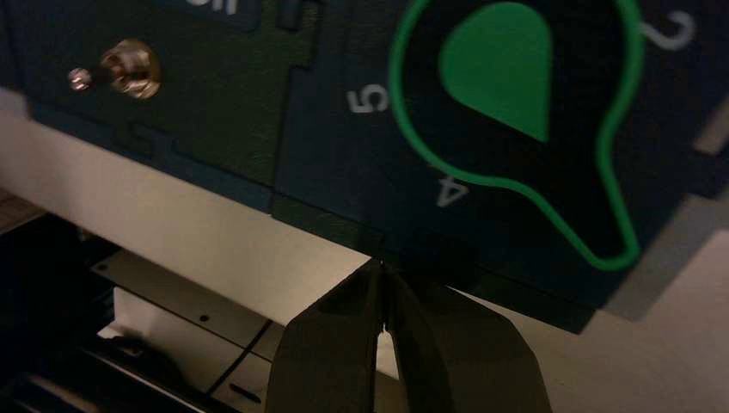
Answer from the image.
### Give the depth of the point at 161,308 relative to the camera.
15.8 in

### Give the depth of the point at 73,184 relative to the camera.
10.4 in

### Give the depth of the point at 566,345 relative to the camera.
7.8 in

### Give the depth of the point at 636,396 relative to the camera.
7.7 in

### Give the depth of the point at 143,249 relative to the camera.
10.5 in

